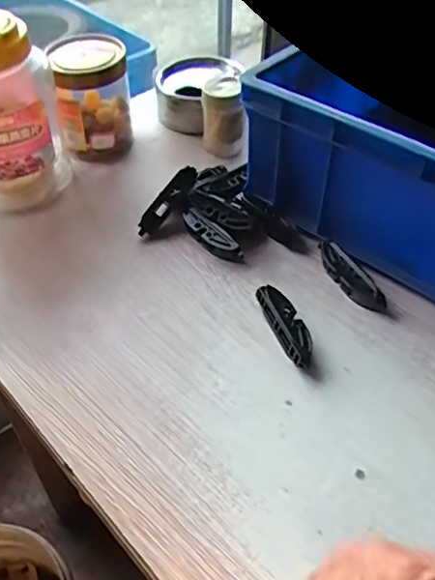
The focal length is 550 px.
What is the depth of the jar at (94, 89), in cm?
60.5
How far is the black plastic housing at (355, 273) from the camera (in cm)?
46.3
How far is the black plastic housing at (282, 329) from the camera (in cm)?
43.2
